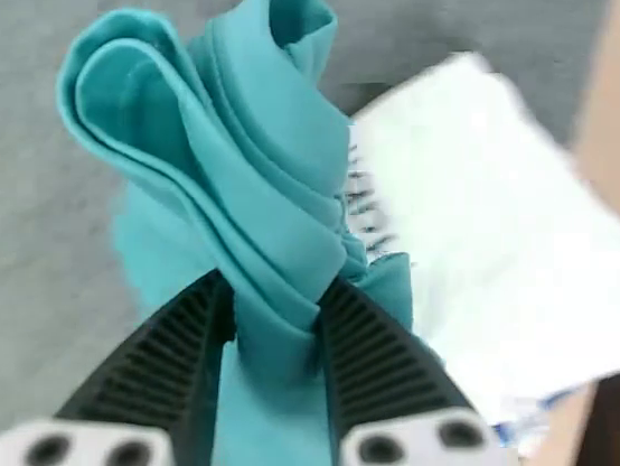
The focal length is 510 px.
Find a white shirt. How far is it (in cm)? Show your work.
Position in the image: (482, 210)
Edge pixels: (381, 97), (604, 377)
Size in pixels = sqrt((604 - 381)^2 + (377 - 97)^2) = 358 px
Physical size: about 17.7 cm
Distance = focal length * physical size / size in pixels = 510 * 17.7 / 358 = 25.2 cm
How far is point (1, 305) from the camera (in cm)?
32.4
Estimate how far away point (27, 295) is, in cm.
32.0
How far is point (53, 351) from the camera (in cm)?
31.7
